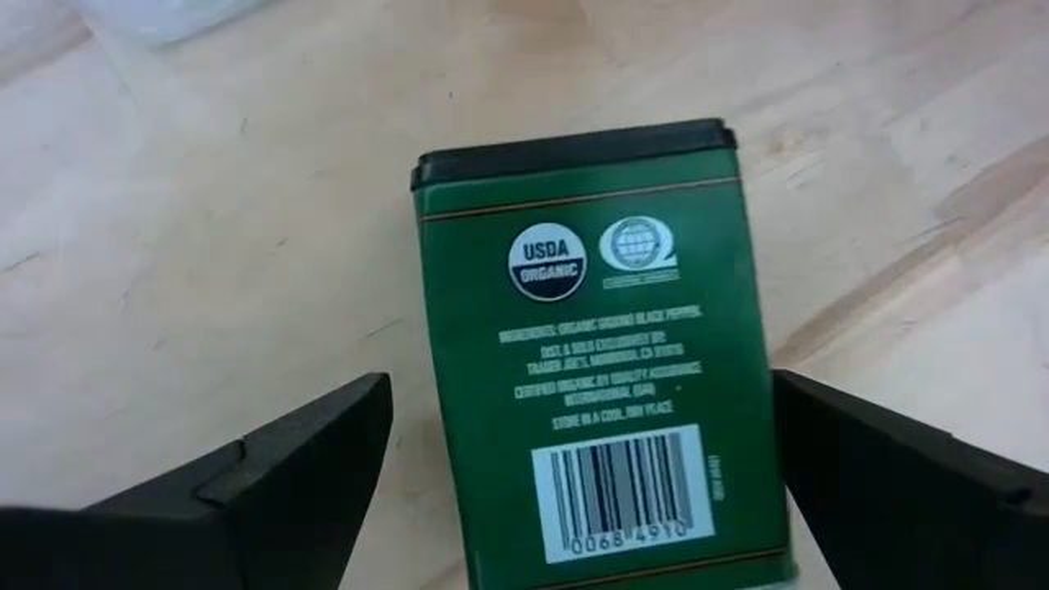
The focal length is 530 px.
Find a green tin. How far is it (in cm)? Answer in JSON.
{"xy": [602, 361], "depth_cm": 8.3}
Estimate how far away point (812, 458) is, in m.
0.09
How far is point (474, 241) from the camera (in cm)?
8.3
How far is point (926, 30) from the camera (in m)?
0.12
